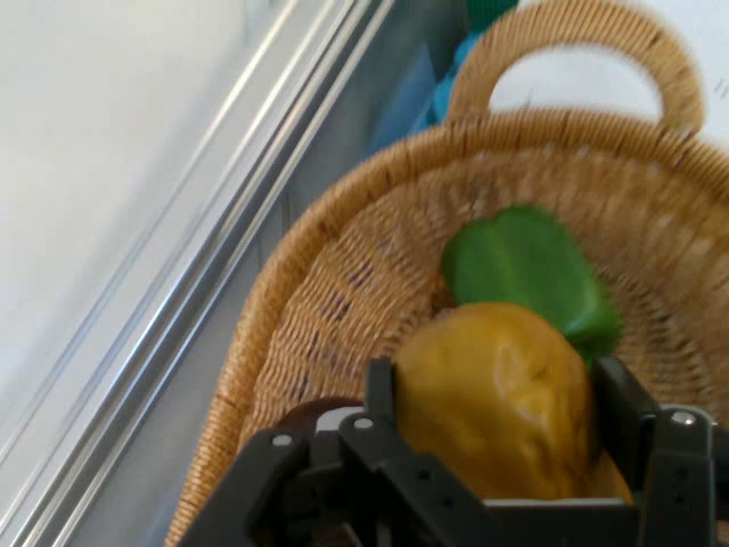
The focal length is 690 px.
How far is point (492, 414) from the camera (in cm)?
15.6
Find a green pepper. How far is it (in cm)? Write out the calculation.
Location: (530, 274)
Endpoints: (455, 237), (614, 307)
Size in the image = sqrt((614 - 455)**2 + (307 - 237)**2) = 174 px
True size ~ 7.9 cm
Depth = focal length * true size / size in the image = 690 * 7.9 / 174 = 31.3 cm
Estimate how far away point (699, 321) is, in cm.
33.8
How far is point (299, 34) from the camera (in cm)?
54.8
